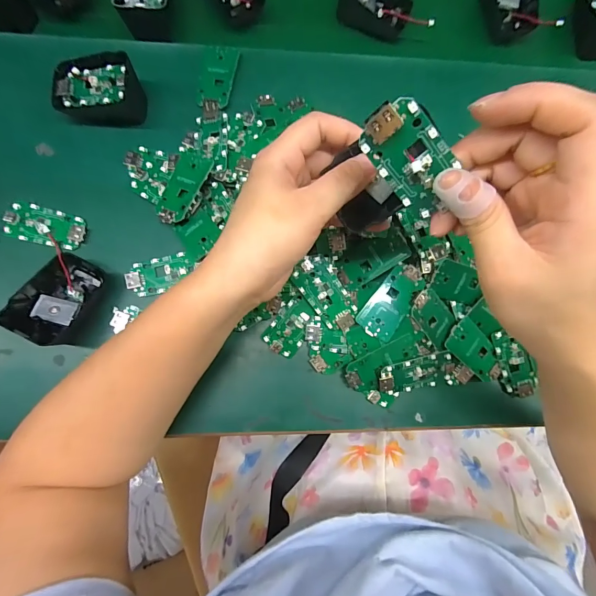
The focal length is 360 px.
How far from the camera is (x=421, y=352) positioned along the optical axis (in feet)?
0.953

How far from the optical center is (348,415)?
0.967 feet

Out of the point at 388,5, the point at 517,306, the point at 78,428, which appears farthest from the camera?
the point at 388,5

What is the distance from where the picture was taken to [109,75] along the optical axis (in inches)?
11.87

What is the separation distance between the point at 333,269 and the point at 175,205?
140 millimetres

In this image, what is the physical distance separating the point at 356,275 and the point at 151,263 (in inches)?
6.85

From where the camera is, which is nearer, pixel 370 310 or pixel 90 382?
pixel 90 382

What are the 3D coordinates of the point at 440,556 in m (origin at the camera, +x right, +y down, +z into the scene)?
(0.077, 0.140, 0.186)

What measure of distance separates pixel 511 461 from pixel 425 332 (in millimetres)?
208

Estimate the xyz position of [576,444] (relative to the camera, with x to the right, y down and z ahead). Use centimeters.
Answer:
(18.8, 9.9, 23.2)

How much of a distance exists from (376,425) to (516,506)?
0.606 ft

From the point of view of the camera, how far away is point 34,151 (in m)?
0.320

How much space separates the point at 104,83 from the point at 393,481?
0.415 meters

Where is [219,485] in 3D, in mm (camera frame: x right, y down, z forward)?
(-101, 244, 459)

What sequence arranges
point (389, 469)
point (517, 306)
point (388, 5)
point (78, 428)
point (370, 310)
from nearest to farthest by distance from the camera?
point (517, 306), point (78, 428), point (370, 310), point (389, 469), point (388, 5)

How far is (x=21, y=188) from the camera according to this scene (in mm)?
314

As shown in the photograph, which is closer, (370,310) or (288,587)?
(288,587)

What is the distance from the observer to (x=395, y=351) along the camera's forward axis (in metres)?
0.288

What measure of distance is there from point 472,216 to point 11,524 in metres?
0.291

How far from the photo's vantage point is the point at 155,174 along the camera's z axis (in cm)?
31.8

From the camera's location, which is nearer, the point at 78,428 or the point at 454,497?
the point at 78,428

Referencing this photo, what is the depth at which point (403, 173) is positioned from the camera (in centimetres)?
17.6

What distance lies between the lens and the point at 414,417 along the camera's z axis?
0.302 meters
